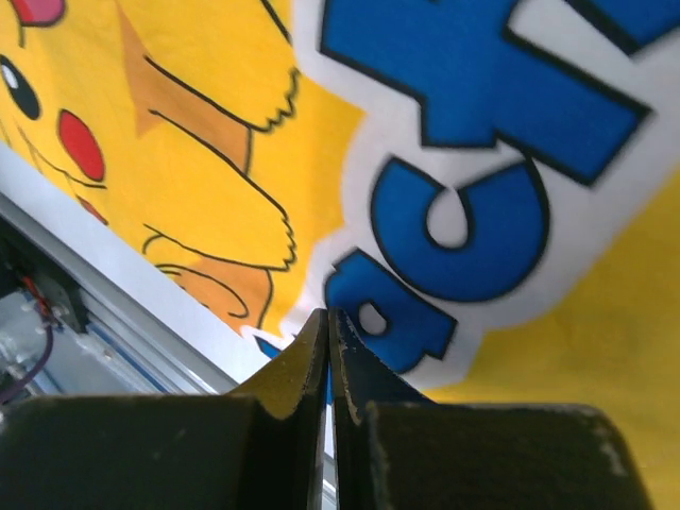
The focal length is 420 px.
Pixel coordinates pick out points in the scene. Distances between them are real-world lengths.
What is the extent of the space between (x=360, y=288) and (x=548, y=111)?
75 mm

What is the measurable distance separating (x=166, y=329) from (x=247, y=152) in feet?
0.59

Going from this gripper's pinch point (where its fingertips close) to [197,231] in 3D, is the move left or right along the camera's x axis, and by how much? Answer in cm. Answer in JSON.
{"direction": "left", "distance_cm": 5.6}

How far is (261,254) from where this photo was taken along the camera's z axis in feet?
0.51

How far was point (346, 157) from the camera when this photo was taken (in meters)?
0.11

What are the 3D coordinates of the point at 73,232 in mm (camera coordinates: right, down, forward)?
(-171, -17, 266)

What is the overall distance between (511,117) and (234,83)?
0.254 ft

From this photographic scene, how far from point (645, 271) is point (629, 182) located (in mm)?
19

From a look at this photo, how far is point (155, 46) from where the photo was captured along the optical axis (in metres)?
0.13

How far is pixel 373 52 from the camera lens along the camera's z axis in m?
0.09

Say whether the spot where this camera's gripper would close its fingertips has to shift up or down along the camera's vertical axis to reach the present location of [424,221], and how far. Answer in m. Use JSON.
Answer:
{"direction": "up", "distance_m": 0.030}

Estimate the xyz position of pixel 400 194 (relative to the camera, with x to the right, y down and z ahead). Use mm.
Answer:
(15, -16, 107)

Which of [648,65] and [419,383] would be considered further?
[419,383]

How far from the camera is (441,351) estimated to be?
0.13 metres

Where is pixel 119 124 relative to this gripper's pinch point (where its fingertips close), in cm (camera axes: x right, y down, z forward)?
(-8.5, -7.4, 1.7)

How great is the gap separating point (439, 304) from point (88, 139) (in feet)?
0.56

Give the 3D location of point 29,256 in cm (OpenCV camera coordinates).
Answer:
(-24.6, -0.2, 32.6)

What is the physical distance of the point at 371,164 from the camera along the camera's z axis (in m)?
0.11

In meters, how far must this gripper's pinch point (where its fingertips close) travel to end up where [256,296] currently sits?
0.04

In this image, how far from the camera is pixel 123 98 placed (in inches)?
6.05

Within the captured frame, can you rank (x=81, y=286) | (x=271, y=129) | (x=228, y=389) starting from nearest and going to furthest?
(x=271, y=129), (x=228, y=389), (x=81, y=286)

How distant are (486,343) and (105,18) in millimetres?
159

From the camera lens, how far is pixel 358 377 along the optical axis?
8.4cm

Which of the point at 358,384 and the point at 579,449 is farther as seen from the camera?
the point at 358,384

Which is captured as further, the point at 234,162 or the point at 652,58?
the point at 234,162

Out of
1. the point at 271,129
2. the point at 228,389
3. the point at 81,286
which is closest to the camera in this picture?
the point at 271,129

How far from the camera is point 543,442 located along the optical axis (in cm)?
3.2
